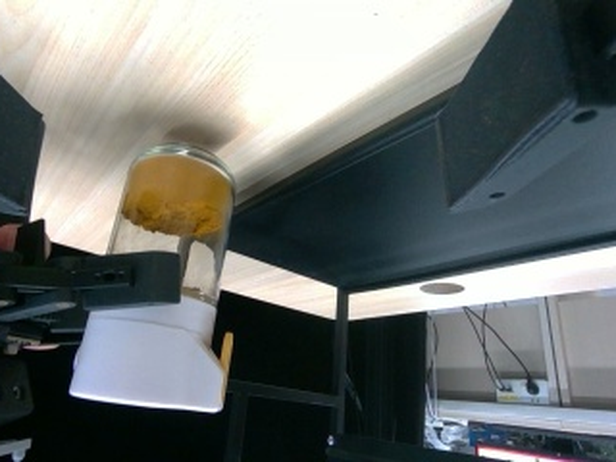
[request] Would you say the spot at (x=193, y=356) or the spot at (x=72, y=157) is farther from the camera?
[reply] spot at (x=72, y=157)
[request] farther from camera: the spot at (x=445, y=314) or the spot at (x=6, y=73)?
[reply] spot at (x=445, y=314)
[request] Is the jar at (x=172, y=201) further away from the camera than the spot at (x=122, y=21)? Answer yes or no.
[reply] Yes.
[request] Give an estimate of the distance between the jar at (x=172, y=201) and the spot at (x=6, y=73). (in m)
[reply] 0.109
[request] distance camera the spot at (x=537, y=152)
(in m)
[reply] 0.073
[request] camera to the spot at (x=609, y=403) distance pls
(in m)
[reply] 1.362
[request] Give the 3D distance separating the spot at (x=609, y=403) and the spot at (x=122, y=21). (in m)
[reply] 1.678
